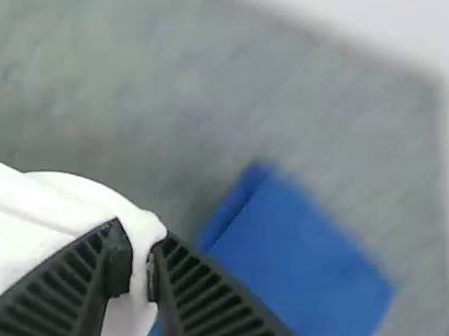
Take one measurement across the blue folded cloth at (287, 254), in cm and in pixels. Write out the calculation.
True size ≈ 14.5 cm
Endpoints: (226, 197), (373, 334)
Apparent size = sqrt((373 - 226)^2 + (334 - 197)^2) = 201 px
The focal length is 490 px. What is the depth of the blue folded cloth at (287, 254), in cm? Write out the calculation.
Depth = focal length * true size / apparent size = 490 * 14.5 / 201 = 35.3 cm
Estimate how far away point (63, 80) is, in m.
0.404
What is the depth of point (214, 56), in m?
0.476
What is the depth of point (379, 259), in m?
0.483
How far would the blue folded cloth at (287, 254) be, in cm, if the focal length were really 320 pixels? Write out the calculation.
Depth = focal length * true size / apparent size = 320 * 14.5 / 201 = 23.1 cm
